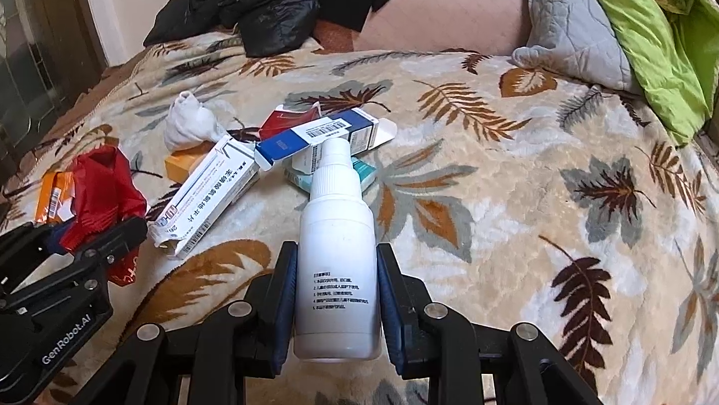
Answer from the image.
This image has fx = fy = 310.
Input: What's the range from the camera to the white spray bottle? In mm, please. Leave out the unit.
Output: 102
Input: camera to the long white medicine box distance pls
In mm, please. Leave out the unit.
Output: 244
Input: how wide would u say the white spray bottle is
In mm, please. Leave out the unit.
Output: 28
